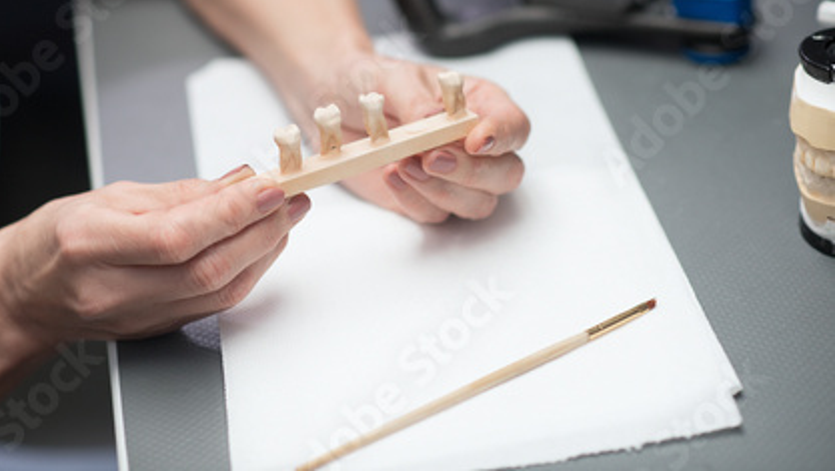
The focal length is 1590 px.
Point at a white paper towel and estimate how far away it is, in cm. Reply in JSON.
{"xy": [465, 299], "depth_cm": 74.9}
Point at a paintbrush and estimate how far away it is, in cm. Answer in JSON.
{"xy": [481, 383], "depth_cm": 70.9}
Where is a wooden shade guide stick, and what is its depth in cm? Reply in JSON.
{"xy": [375, 153], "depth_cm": 73.6}
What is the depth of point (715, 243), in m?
0.770
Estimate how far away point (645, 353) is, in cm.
71.5
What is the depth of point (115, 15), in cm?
97.5
